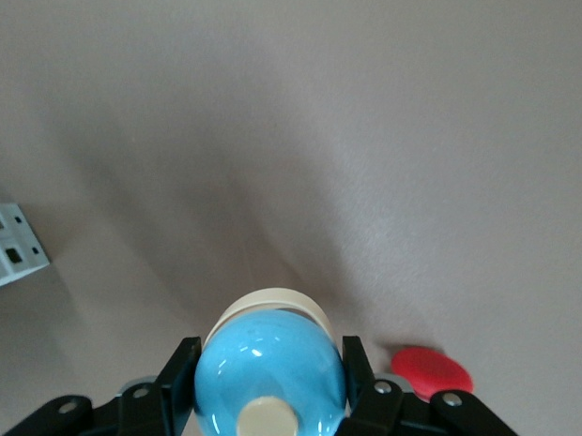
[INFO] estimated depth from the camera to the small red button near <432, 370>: 166 millimetres
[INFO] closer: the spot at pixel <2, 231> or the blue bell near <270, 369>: The blue bell near <270, 369>
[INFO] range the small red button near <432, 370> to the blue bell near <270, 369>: 89 millimetres
